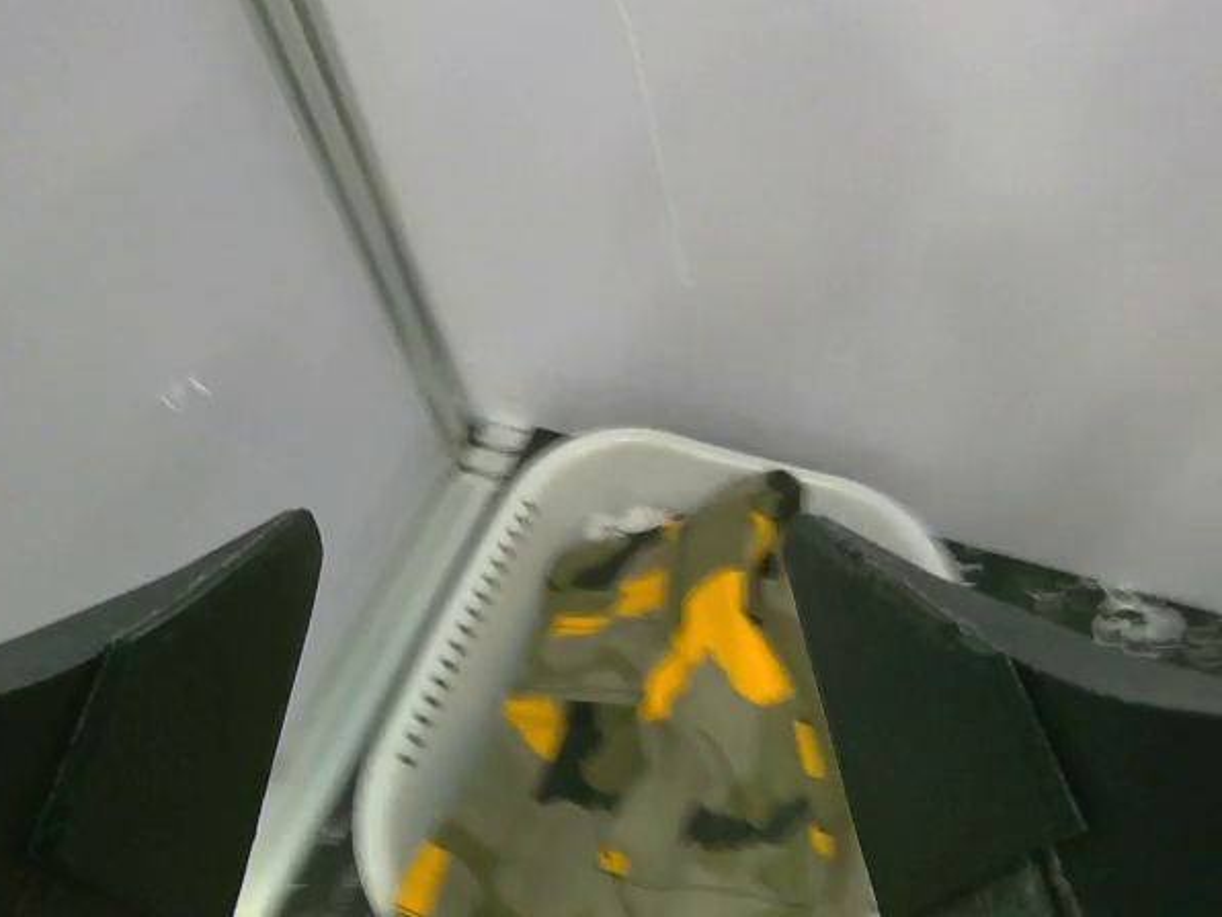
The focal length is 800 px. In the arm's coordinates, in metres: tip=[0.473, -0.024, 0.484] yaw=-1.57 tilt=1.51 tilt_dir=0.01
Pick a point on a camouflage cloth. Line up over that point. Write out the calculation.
Camouflage cloth: pixel (655, 778)
Where the gripper would land: (638, 838)
Gap right in the image: about 0.010 m
Gap up in the image: about 0.030 m
Image right, in the arm's axes = (cos(yaw), sin(yaw)) = (cos(-1.57), sin(-1.57)) = (0.001, -1.000)
Image up, in the arm's axes = (-sin(yaw), cos(yaw)) = (1.000, 0.001)
Move = gap right * image right + gap up * image up = 0.010 * (0.001, -1.000) + 0.030 * (1.000, 0.001) = (0.030, -0.010) m
New position = tip + move = (0.473, -0.024) + (0.030, -0.010) = (0.503, -0.034) m
Length of the move = sqrt(0.030^2 + (-0.010)^2) = 0.032 m
Lined up before moving (within 0.02 m)? 0.032 >= 0.02, so no
